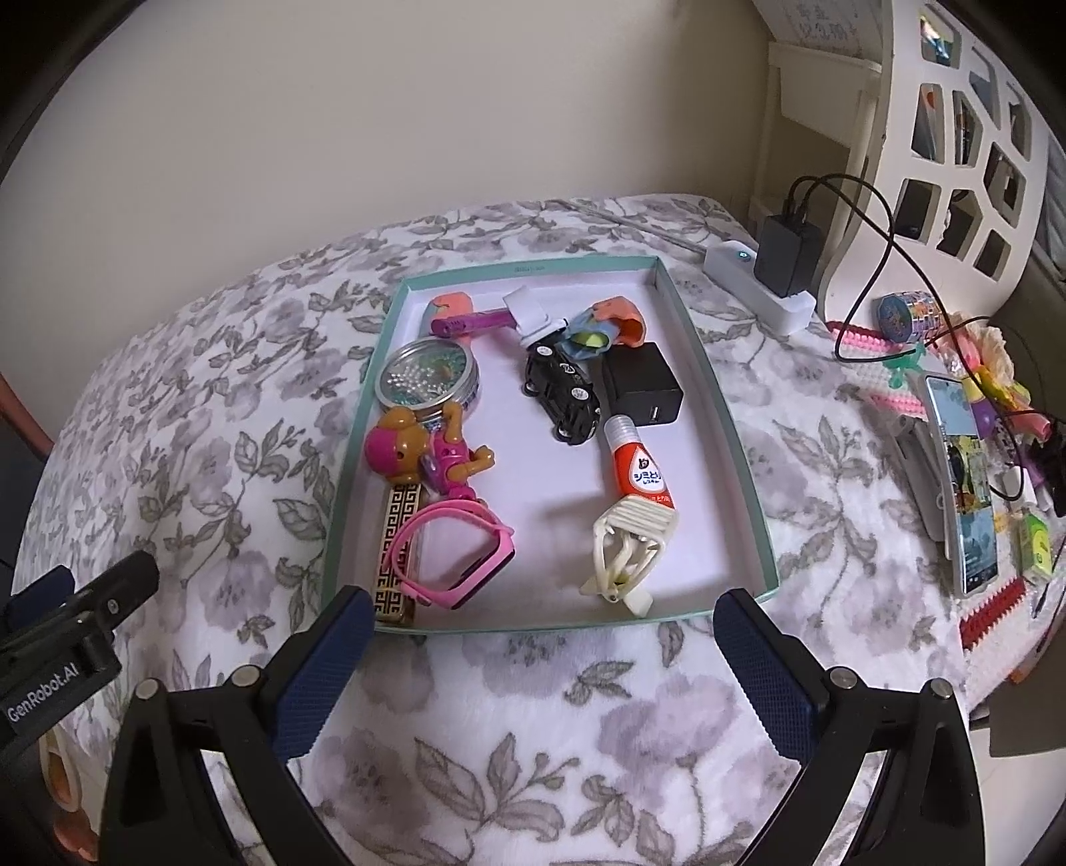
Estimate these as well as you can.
Operator: Viewing this photo the right way up, on which side of the pink watch does the black charger cube located at 641,389 appear: left or right? Return JSON.
Robot: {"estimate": "right"}
Operator: Would a hand coming straight in from the right edge of the frame pass the black charger cube located at 641,389's horizontal position before reaching the pink watch's? Return JSON.
Robot: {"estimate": "yes"}
